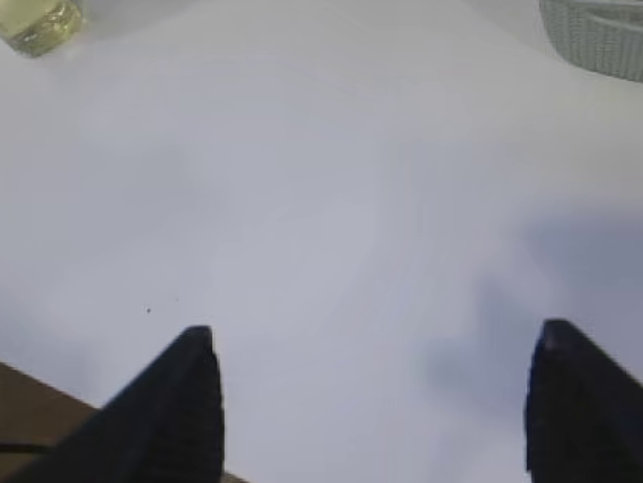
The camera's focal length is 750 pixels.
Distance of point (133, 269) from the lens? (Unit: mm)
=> ~528 mm
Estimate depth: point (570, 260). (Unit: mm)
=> ~458 mm
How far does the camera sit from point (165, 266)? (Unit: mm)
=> ~523 mm
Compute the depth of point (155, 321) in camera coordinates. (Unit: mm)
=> ~511 mm
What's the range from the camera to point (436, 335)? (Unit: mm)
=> ~463 mm
